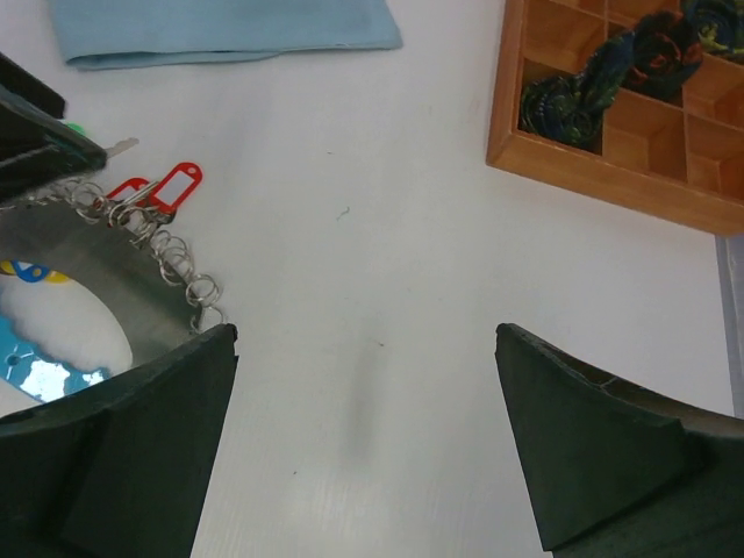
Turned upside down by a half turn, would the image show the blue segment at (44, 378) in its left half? No
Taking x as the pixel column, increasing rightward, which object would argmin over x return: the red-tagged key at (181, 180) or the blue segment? The blue segment
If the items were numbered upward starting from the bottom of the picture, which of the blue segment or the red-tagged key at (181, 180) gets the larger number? The red-tagged key
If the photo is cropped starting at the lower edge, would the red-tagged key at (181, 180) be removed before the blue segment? No
